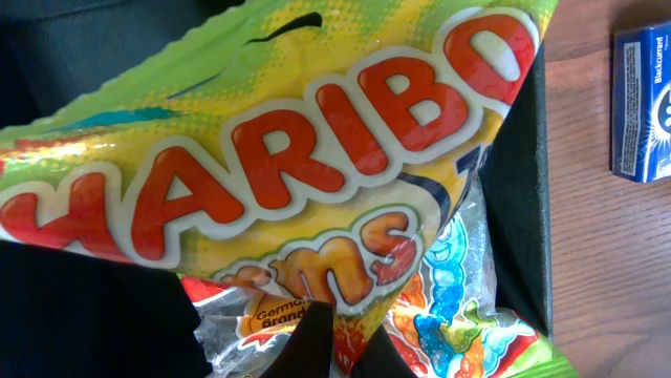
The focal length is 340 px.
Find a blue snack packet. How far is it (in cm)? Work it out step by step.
Pixel: (642, 54)
Endpoints: (641, 28), (641, 182)
Span in pixels = 182 - 28 = 154 px
Physical span: about 7.4 cm
Depth = focal length * physical span / span in pixels = 340 * 7.4 / 154 = 16.3 cm
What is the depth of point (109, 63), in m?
0.155
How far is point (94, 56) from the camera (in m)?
0.154
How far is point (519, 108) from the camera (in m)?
0.109
